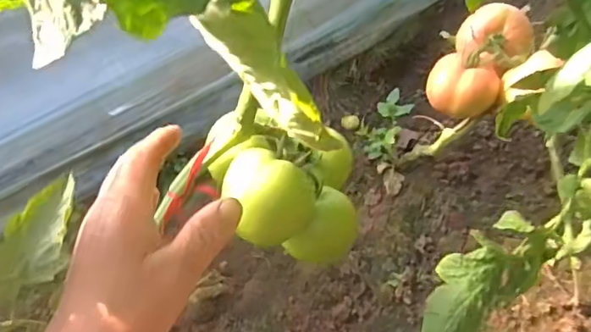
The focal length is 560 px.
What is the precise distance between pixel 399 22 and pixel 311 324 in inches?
22.23

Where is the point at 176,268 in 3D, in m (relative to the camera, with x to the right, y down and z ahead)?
(-0.057, 0.049, 0.266)

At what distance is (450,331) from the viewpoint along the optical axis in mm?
399

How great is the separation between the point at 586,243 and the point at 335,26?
2.081 ft

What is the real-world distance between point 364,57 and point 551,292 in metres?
0.493

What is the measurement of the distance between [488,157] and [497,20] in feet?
1.298

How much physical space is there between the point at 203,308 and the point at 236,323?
53mm

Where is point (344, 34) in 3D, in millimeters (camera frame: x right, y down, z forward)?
(85, -230, 971)

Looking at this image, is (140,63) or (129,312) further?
(140,63)

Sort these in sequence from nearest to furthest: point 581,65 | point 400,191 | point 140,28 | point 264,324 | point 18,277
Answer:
point 140,28
point 581,65
point 18,277
point 264,324
point 400,191

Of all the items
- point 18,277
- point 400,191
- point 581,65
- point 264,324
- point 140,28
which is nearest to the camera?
point 140,28

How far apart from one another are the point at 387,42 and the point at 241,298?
0.524m

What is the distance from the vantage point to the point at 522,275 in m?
0.415

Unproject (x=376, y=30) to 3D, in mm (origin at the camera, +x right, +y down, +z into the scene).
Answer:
(146, -243, 999)

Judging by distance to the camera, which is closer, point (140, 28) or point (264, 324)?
point (140, 28)

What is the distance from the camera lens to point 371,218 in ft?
2.940

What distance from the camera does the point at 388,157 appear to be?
36.73 inches

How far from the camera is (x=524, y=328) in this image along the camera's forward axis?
777mm

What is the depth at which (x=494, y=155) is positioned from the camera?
98.5 cm

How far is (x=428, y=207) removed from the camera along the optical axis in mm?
899

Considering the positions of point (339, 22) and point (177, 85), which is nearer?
point (177, 85)

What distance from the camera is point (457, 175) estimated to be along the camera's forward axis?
0.933 meters

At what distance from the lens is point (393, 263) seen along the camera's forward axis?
0.855m
